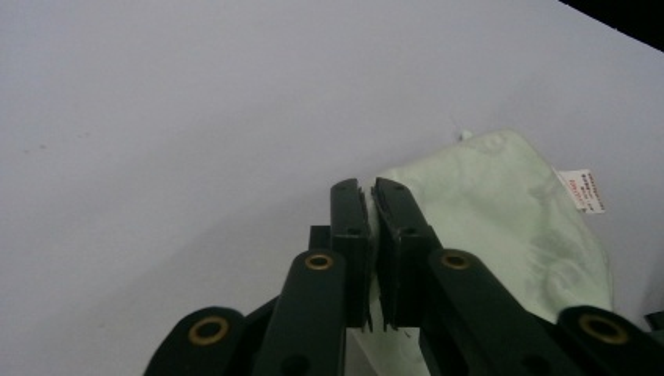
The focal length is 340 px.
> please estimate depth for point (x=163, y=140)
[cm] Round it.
I'd estimate 17 centimetres.
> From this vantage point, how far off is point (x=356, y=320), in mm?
About 82 millimetres from the camera.
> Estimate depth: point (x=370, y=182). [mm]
166 millimetres from the camera.
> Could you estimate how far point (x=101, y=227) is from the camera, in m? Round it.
It's roughly 0.14 metres from the lens.
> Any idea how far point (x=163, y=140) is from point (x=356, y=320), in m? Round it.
About 0.13 metres apart.
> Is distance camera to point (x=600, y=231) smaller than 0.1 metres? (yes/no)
No
